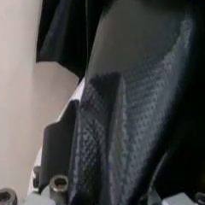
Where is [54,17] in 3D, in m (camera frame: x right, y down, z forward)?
(-0.051, -0.068, 0.294)

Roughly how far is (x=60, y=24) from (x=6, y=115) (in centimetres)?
12.4

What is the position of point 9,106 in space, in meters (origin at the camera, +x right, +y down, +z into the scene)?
(-0.120, 0.004, 0.347)

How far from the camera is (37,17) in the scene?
0.31m

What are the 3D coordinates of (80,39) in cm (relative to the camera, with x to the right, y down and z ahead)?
(-2.5, -5.3, 31.4)

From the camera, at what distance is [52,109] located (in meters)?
0.37

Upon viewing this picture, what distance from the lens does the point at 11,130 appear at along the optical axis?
36.2cm

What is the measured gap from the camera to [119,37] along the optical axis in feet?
0.31

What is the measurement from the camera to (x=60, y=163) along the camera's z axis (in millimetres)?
106

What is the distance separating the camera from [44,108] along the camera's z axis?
0.36 metres

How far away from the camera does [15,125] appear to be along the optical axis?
1.185ft

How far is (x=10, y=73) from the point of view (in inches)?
13.01

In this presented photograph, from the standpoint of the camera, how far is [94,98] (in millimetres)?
99
